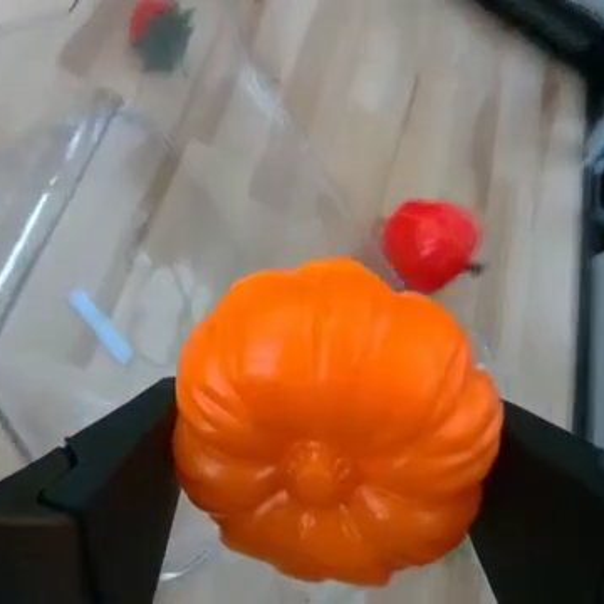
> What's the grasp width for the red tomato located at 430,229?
56 millimetres.
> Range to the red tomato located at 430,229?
323 millimetres.
